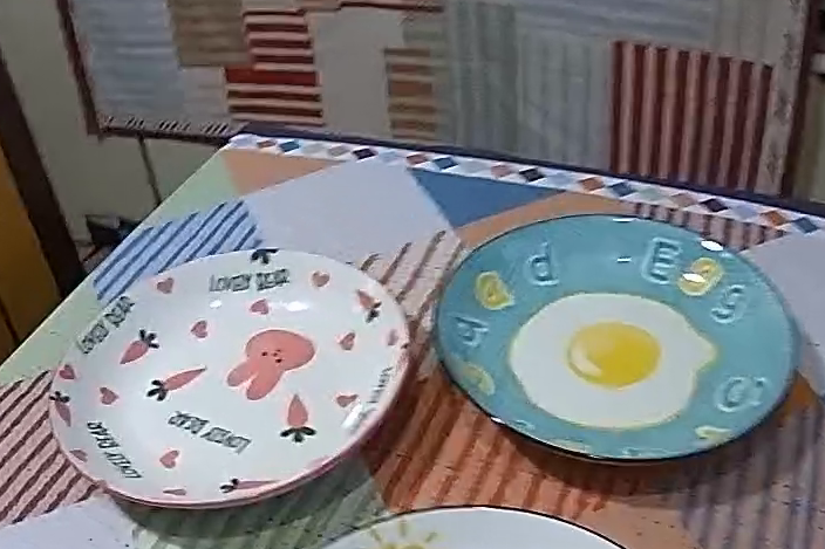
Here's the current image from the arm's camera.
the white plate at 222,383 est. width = 0.20 metres
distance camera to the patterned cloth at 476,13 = 1.25 metres
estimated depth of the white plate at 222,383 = 0.50 metres
